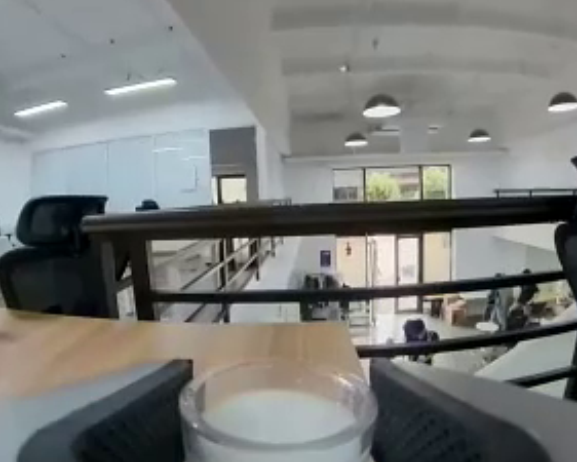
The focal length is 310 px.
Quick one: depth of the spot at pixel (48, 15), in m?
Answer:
The depth is 3.033 m.
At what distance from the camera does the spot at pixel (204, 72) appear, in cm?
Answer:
Close to 532.3 cm.
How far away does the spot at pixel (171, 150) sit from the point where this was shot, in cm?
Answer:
Roughly 565.7 cm.
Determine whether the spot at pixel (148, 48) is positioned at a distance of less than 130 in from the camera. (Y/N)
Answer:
N.
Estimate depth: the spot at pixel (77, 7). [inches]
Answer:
120.1 in, roughly.
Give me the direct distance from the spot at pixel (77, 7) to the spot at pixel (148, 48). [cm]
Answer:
It's about 155.1 cm.
